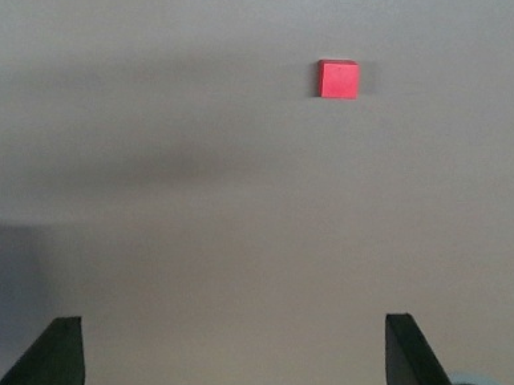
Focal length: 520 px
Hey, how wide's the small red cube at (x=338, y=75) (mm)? roughly 40 millimeters
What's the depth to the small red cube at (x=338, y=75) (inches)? roughly 20.4 inches
